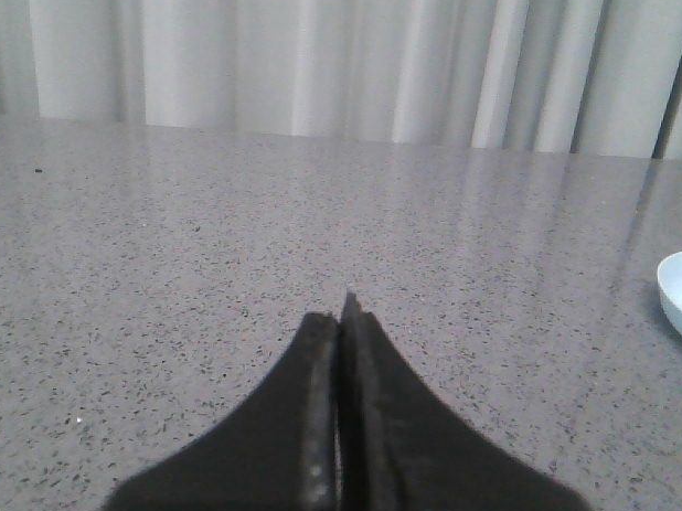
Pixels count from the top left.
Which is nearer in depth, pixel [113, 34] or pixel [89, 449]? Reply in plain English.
I'd say pixel [89, 449].
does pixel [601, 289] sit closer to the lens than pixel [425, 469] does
no
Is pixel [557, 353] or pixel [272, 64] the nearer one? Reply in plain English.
Looks like pixel [557, 353].
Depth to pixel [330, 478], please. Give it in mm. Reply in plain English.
Its depth is about 66 mm.
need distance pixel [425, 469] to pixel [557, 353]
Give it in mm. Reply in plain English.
Somewhere around 244 mm.
